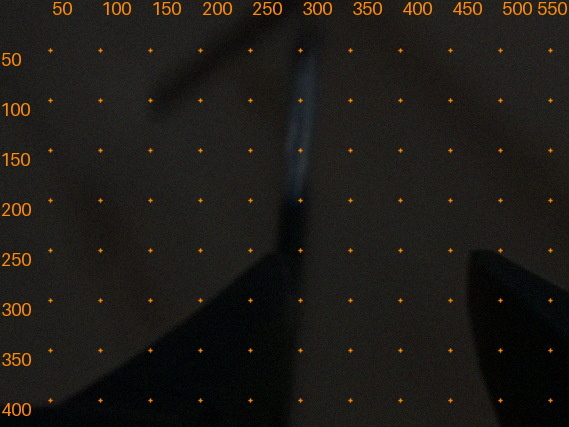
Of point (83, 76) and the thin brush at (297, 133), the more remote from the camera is point (83, 76).
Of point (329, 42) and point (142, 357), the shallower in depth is point (142, 357).
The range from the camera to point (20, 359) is 0.20 m.
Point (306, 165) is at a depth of 0.18 m.
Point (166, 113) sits 0.20 m from the camera.
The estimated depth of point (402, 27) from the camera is 0.18 m.
